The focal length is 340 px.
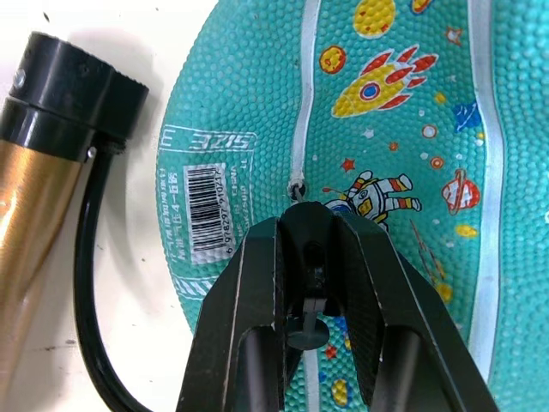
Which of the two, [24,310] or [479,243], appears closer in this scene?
[479,243]

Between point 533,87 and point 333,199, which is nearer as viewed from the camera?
point 533,87

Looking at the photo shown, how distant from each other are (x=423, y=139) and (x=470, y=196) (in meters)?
0.023

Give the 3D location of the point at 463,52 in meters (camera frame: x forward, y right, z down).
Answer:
(0.093, 0.054, -0.043)

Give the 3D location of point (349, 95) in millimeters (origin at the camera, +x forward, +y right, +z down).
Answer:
(111, 25, -36)

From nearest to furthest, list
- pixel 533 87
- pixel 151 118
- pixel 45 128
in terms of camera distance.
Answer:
pixel 533 87, pixel 45 128, pixel 151 118

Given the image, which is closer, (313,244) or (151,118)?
(313,244)

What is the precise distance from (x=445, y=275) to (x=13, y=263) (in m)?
0.146

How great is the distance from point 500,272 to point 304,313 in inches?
2.32

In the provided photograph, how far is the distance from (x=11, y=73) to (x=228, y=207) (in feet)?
0.329

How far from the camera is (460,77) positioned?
97 mm

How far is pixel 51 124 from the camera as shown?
11.3cm

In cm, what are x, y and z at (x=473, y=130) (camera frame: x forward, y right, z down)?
(9.9, 6.0, -2.1)

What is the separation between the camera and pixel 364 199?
0.371 ft

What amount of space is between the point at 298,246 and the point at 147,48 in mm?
115

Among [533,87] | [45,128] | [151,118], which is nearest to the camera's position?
[533,87]

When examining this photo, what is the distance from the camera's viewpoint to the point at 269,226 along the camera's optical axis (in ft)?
0.296

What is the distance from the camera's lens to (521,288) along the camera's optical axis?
3.66 inches

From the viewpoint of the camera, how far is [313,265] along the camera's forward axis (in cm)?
8.4

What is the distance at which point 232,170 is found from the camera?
0.111 m

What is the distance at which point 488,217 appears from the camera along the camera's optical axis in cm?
9.8

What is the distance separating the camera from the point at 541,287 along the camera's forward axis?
0.092 meters
